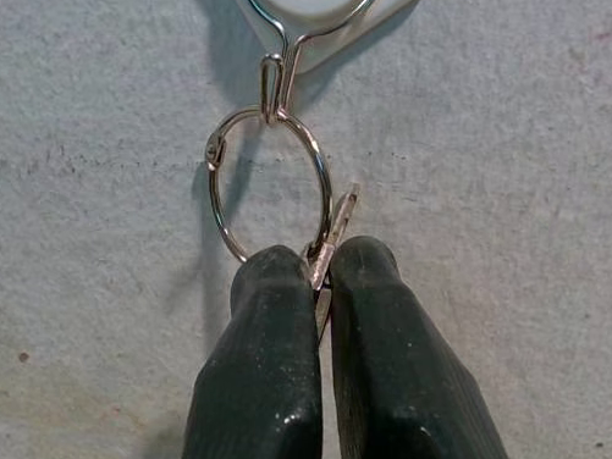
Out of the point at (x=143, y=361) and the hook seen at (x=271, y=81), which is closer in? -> The hook seen at (x=271, y=81) is nearer.
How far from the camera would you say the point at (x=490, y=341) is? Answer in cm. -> Its depth is about 14.1 cm.
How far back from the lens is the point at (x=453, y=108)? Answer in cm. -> The depth is 12.1 cm.
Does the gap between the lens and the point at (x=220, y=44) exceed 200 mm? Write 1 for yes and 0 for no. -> 0
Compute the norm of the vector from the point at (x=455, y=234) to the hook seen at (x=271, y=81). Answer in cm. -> They're about 6.2 cm apart.
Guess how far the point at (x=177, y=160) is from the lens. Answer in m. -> Around 0.133 m.
